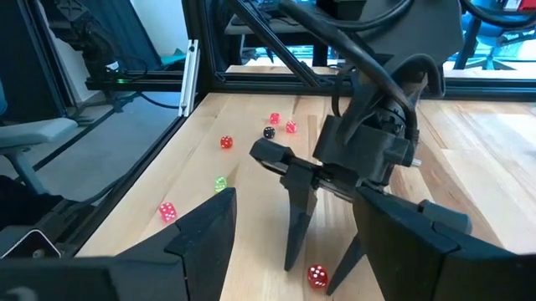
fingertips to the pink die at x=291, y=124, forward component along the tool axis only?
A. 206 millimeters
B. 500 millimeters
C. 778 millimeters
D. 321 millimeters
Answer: D
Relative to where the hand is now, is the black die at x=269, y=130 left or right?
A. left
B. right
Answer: A
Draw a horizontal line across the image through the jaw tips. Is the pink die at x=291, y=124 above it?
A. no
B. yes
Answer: B
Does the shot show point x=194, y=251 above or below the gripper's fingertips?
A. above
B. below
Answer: B
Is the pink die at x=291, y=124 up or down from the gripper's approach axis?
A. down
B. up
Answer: A
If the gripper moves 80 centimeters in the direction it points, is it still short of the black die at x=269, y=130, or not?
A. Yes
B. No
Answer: B
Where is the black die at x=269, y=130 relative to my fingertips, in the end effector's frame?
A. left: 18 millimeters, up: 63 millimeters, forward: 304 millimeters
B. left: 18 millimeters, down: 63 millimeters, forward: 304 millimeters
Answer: B
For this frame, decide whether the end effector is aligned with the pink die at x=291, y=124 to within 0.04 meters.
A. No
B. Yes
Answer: A
